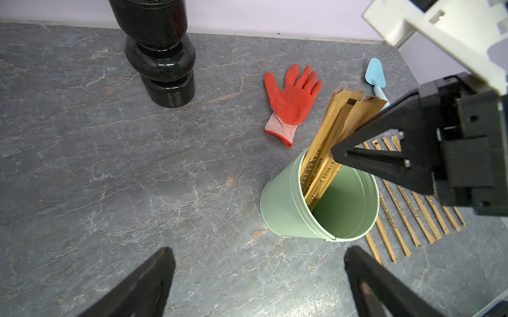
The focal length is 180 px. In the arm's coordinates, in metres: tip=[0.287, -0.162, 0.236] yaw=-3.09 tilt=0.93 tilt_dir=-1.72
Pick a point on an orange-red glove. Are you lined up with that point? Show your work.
Orange-red glove: at (291, 101)
Spot straight below the gripper: (222, 248)
Gap right in the image ≈ 0.139 m
Gap up in the image ≈ 0.289 m
Image right, in the arm's axes = (cos(yaw), sin(yaw)) = (cos(-3.09), sin(-3.09)) = (-0.999, -0.052)
Image up, in the arm's axes = (-sin(yaw), cos(yaw)) = (0.052, -0.999)
Move = gap right × image right + gap up × image up = 0.139 × (-0.999, -0.052) + 0.289 × (0.052, -0.999) = (-0.124, -0.296) m
Goal = tip + move = (0.287, -0.162) + (-0.124, -0.296) = (0.163, -0.458) m
Distance to move = √((-0.124)² + (-0.296)²) = 0.321 m
Lined up (within 0.02 m)? 0.321 ≥ 0.02, so no
